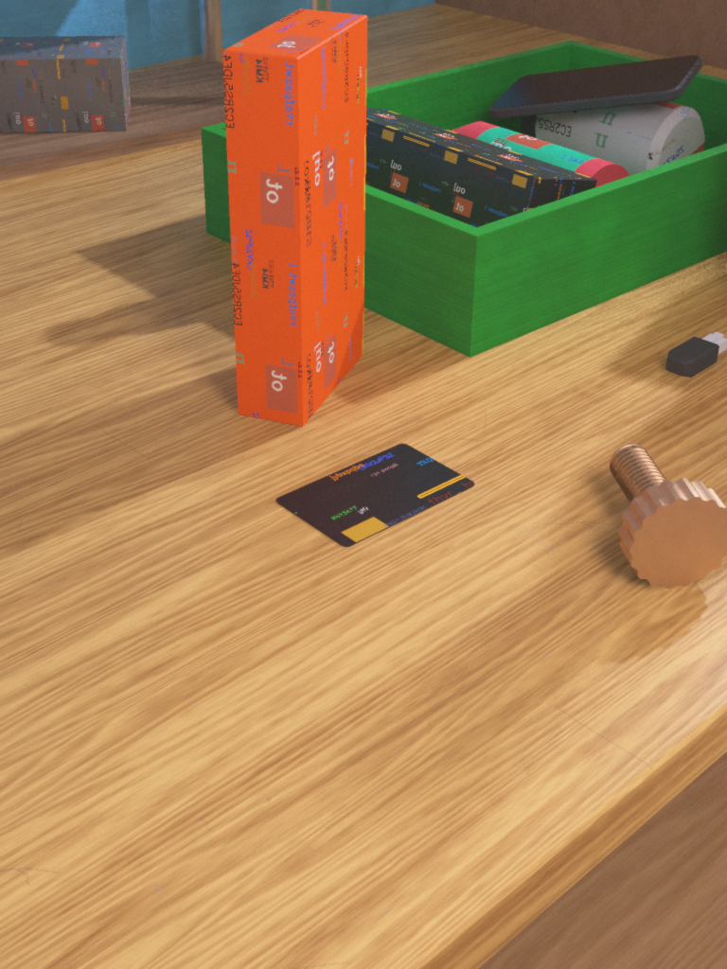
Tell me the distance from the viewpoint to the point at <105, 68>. 1.086 m
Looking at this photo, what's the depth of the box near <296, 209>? 0.654 m
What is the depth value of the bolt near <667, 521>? 0.577 m
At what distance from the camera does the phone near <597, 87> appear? 0.987 m
